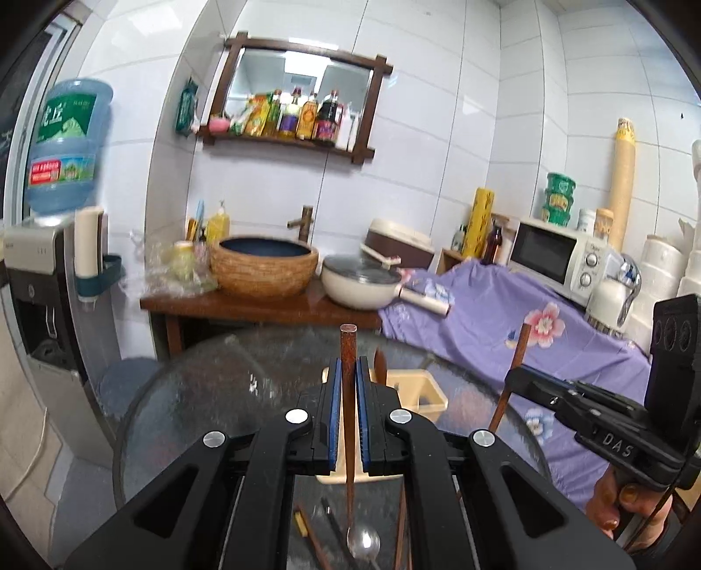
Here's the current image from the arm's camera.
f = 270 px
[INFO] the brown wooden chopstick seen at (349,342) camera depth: 12 centimetres.
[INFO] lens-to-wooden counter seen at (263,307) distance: 79 centimetres.
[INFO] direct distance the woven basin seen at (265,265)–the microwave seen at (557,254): 104 centimetres.
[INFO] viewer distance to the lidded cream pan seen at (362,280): 83 centimetres.
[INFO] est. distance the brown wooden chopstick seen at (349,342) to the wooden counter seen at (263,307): 72 centimetres.
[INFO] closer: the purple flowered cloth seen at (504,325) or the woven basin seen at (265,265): The woven basin.
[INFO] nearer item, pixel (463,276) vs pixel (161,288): Pixel (161,288).
